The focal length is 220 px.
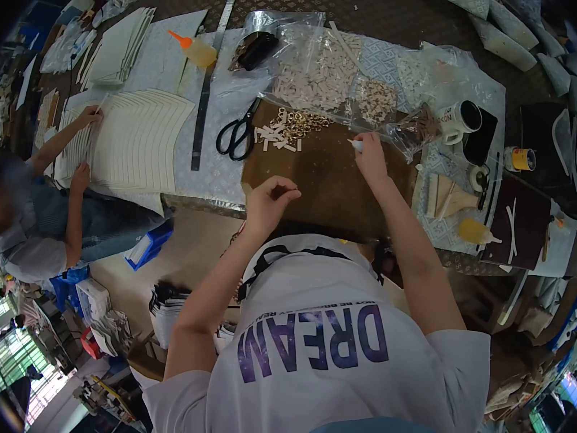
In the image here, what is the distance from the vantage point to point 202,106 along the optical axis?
0.539 metres

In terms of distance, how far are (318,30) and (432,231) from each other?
2.134 ft

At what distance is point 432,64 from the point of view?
0.422 m

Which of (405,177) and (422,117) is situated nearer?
(422,117)

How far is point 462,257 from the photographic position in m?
0.550

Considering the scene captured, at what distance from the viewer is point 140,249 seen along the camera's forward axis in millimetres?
1263

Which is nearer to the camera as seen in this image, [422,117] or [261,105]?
[422,117]

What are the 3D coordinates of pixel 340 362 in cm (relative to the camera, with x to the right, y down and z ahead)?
(5.5, 15.6, 19.7)

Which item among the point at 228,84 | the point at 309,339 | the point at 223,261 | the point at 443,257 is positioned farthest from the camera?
the point at 443,257

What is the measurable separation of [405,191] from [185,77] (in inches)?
28.13

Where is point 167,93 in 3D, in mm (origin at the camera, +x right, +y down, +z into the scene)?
(-372, -381, 535)

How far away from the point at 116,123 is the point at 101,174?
0.199 meters

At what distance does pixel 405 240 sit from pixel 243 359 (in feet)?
1.126

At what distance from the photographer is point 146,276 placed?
163.0cm

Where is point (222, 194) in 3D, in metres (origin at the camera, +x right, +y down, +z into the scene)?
(-0.179, -0.059, 0.582)

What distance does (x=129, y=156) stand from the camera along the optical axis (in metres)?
0.578

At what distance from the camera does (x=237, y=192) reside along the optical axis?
1.901 ft

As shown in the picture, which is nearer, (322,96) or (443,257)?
(322,96)

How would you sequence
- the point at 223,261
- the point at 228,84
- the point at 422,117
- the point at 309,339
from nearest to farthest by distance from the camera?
the point at 309,339 < the point at 223,261 < the point at 422,117 < the point at 228,84

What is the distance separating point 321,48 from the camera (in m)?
0.462

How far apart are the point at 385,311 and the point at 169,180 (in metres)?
0.632

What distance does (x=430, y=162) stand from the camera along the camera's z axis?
0.508m

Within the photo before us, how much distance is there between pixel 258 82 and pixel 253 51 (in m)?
0.090
